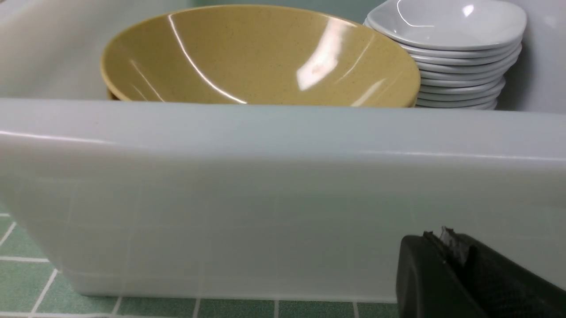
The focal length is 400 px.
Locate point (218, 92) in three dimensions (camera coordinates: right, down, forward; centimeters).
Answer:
(-5.8, -6.2, 34.9)

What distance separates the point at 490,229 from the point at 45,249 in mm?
213

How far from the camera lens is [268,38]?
36.9cm

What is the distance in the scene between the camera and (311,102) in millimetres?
356

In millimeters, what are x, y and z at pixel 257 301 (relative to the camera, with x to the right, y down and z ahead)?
(-17, 84, 245)

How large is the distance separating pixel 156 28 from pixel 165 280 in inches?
7.82

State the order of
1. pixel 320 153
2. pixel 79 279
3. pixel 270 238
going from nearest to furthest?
pixel 320 153, pixel 270 238, pixel 79 279

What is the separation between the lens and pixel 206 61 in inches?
13.67

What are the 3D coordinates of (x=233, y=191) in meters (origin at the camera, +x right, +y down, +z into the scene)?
(-0.021, 0.011, 0.160)

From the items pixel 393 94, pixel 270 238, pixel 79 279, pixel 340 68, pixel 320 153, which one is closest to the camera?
pixel 320 153

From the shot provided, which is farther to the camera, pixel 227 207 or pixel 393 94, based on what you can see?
pixel 393 94

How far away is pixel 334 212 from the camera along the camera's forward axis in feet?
0.553

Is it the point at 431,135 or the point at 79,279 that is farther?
the point at 79,279

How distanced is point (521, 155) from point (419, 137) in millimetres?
35

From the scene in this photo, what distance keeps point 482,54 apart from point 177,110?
0.878 feet

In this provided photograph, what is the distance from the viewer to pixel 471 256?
0.326ft

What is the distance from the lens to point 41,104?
158mm

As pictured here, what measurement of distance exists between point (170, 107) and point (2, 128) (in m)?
0.061

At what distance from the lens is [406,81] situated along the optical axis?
10.97 inches

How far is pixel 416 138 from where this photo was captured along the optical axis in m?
0.146

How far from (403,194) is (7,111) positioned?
156 mm

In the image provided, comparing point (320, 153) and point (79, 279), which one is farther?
point (79, 279)

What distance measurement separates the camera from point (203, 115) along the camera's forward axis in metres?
0.156
